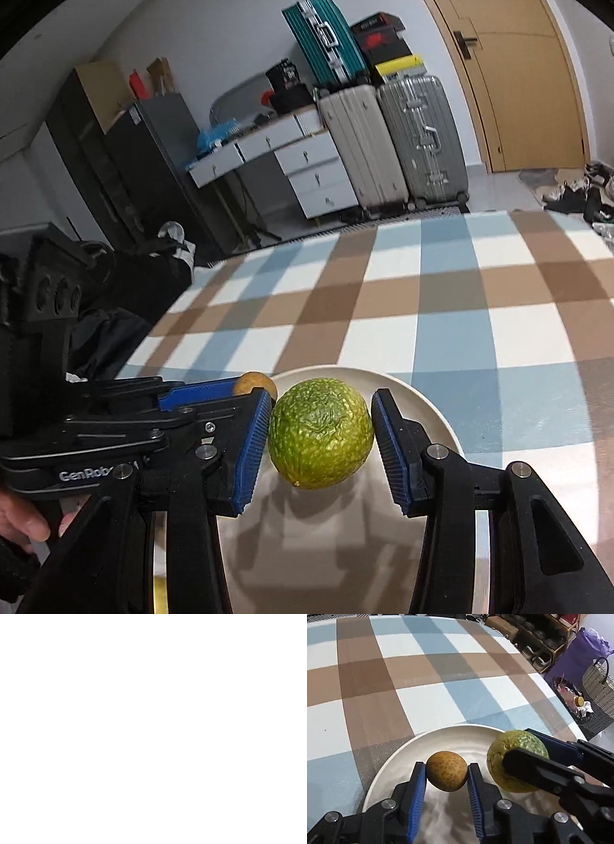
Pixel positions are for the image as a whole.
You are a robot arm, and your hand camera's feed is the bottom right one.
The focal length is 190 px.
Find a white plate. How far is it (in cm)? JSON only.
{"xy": [402, 759], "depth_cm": 14.8}
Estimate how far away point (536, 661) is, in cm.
134.4
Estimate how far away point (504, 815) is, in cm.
7.0
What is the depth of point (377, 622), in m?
0.30
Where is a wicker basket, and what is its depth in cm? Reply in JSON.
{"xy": [603, 692], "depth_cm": 71.0}
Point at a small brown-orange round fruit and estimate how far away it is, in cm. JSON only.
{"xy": [447, 775], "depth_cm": 11.2}
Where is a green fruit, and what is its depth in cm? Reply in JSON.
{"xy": [523, 741], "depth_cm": 12.7}
